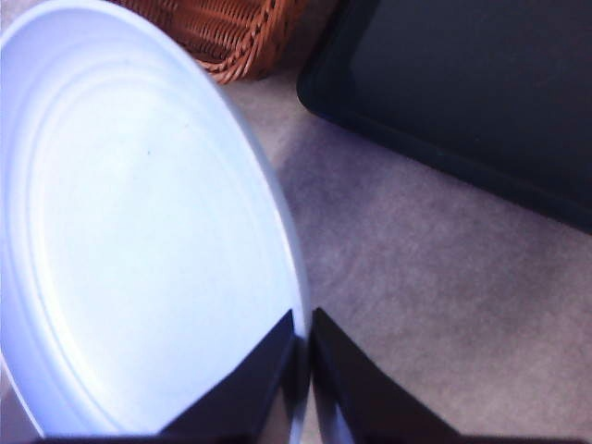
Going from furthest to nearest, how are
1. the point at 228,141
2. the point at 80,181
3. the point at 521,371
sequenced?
the point at 521,371
the point at 80,181
the point at 228,141

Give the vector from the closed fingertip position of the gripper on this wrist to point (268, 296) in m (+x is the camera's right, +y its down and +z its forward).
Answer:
(-0.012, -0.005, 0.011)

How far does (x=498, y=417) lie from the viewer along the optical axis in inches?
9.03

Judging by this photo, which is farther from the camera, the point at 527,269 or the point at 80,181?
the point at 527,269

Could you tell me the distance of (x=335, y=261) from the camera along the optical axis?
0.288 m

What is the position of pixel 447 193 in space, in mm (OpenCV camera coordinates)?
(91, -17, 265)

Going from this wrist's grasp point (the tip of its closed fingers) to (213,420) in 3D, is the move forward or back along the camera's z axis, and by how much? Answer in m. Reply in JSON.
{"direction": "back", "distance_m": 0.055}

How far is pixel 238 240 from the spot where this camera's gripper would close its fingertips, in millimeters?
37

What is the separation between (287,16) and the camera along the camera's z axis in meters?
0.302

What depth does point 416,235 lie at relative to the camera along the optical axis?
0.880 feet

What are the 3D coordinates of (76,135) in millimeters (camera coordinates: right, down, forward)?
(-98, -37, 180)

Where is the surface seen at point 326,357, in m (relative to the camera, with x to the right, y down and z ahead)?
(0.005, 0.030, 0.090)

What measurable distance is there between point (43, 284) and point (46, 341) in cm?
2.9

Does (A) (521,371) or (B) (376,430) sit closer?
(B) (376,430)

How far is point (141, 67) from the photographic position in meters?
0.145

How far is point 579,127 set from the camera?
23.8 centimetres

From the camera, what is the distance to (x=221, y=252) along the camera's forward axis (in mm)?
147

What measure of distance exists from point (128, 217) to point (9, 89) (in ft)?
0.245

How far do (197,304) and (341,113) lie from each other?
19.4 cm

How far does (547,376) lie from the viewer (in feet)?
0.733

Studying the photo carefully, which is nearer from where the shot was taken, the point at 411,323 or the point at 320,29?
the point at 411,323

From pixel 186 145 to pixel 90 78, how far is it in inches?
2.06

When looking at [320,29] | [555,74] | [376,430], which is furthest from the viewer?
[320,29]

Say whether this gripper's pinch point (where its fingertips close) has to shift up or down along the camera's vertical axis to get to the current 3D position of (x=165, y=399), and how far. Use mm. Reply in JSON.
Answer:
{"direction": "down", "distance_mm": 45}

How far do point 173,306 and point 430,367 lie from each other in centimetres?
16.1

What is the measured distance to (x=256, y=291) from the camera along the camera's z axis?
13.8 cm

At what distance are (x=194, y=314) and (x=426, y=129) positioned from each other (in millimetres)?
195
